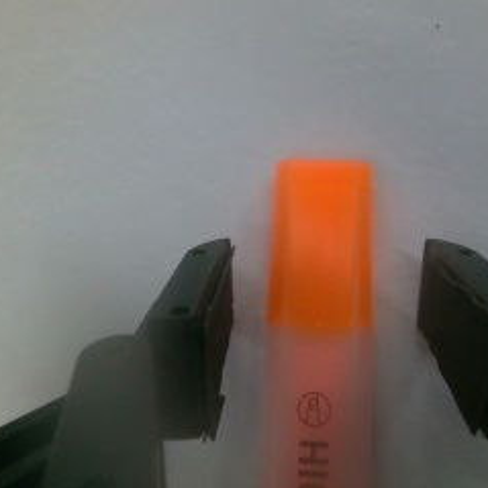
What's the actual width across the orange cap at [321, 211]? Reply in plain English.
I'd estimate 23 mm.
The orange cap at [321, 211]: how long? Reply in plain English.
Estimated 40 mm.
Estimate the distance between the camera and the orange highlighter at [319, 376]. Reply in plain English.
That's 96 mm.
Taking depth into account, what's the distance between the orange cap at [321, 211] and the orange highlighter at [319, 376]? Reply in plain English.
They're about 37 mm apart.
